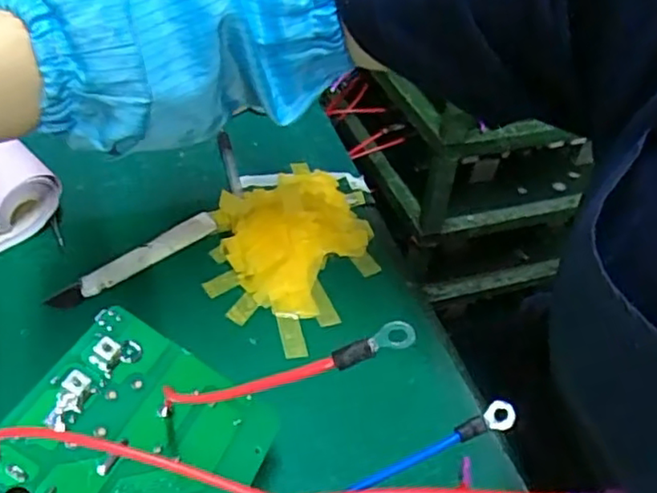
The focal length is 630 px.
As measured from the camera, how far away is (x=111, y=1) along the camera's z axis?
252 millimetres

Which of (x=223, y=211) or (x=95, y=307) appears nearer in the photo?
(x=95, y=307)

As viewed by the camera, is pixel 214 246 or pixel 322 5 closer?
pixel 322 5

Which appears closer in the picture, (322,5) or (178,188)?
(322,5)

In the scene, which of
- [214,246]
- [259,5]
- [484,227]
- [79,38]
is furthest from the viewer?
[484,227]

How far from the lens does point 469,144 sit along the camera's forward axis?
24.97 inches

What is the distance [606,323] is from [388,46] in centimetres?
15.5

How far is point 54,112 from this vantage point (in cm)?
26.0

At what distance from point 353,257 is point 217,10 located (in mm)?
251

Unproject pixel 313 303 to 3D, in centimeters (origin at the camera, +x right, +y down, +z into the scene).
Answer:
(-1.1, 4.1, 45.1)

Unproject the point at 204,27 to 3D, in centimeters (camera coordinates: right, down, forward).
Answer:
(-5.4, -9.5, 27.2)

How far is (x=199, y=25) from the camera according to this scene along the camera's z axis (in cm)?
27.2

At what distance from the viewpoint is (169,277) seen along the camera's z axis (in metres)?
0.455

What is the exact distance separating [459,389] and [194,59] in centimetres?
25.7

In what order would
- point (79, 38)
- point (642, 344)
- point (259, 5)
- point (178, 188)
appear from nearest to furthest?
point (642, 344) < point (79, 38) < point (259, 5) < point (178, 188)

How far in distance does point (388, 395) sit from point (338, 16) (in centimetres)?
22.8

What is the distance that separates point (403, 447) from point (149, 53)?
0.844 feet

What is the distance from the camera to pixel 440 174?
26.01 inches

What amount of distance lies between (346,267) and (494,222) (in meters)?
0.321

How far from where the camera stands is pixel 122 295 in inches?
17.10

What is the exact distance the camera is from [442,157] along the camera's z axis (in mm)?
640

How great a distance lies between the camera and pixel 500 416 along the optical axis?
0.284 meters

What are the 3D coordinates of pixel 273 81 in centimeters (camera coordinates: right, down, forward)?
(-2.9, -8.7, 33.0)
